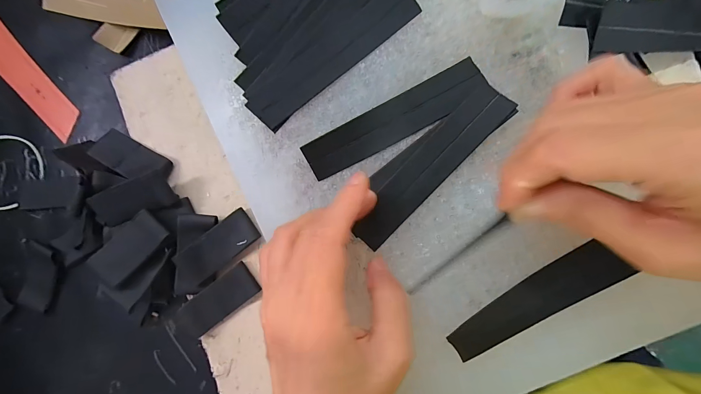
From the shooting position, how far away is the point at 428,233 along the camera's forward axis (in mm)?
196

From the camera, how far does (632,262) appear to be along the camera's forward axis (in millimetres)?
121

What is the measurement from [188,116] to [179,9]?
7.5 cm

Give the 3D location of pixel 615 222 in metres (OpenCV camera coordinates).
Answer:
(0.106, 0.010, 0.121)

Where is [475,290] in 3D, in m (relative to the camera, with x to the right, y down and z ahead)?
(0.080, 0.060, 0.193)

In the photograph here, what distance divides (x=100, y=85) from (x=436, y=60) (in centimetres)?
29.2

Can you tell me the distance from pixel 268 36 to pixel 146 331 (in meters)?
0.26

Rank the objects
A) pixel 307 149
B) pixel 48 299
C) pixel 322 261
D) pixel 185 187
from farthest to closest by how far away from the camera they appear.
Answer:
pixel 48 299
pixel 185 187
pixel 307 149
pixel 322 261

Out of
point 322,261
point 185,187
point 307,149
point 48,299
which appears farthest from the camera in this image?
point 48,299

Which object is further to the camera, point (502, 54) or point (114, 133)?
point (114, 133)

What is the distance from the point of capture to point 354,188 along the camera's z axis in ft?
0.49

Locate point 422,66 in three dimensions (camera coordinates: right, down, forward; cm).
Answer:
(4.8, -8.6, 19.9)

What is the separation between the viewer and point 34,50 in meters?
0.28

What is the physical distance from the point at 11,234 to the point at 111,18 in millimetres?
214

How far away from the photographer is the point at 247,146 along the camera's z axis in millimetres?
210

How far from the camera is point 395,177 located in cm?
19.5

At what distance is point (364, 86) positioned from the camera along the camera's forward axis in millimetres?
202

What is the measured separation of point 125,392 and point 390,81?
0.34 metres

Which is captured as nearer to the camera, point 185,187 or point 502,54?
point 502,54

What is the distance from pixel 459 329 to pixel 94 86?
361 millimetres

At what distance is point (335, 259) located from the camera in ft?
0.44

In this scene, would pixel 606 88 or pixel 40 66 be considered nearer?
pixel 606 88

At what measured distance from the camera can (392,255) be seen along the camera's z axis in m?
0.20
